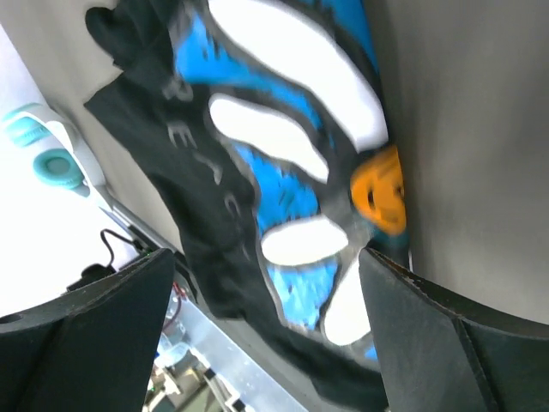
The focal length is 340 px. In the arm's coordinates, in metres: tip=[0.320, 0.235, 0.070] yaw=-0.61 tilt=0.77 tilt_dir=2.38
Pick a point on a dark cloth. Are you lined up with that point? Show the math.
Dark cloth: pixel (197, 223)
Going straight down, the gripper lands at: (306, 221)
Offset right in the picture ≈ -0.115 m
Offset up in the picture ≈ -0.090 m
Picture right, in the arm's axes = (cos(yaw), sin(yaw)) = (cos(-0.61), sin(-0.61)) = (0.820, -0.573)
Picture up, in the arm's axes = (-sin(yaw), cos(yaw)) = (0.573, 0.820)
Move = offset right × picture right + offset up × picture up = -0.115 × (0.820, -0.573) + (-0.090) × (0.573, 0.820) = (-0.146, -0.008) m
Goal = tip + move = (0.320, 0.235) + (-0.146, -0.008) = (0.174, 0.227) m
Distance to move = √((-0.146)² + (-0.008)²) = 0.146 m
Lined up (within 0.02 m)? 0.146 ≥ 0.02, so no
